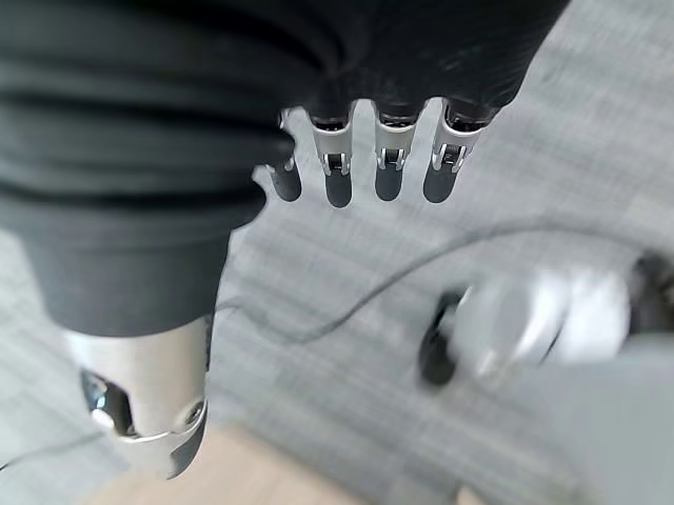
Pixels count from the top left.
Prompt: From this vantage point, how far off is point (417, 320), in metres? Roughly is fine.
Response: About 0.56m.

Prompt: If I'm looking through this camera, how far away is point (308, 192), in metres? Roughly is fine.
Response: About 0.59m.

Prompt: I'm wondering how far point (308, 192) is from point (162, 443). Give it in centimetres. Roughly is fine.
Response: About 54cm.

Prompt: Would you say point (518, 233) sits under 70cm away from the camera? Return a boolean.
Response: True

